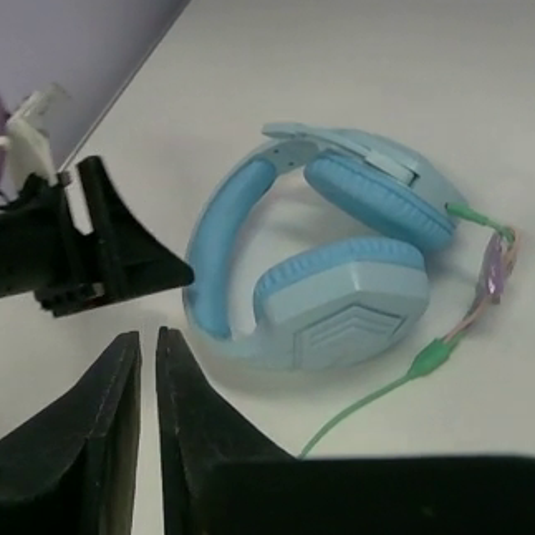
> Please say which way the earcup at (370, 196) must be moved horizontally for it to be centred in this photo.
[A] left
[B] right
[A]
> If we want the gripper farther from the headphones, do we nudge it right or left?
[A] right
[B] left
[B]
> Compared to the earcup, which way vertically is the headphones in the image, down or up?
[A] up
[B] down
[B]
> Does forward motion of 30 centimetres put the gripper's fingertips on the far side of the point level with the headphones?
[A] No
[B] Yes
[B]
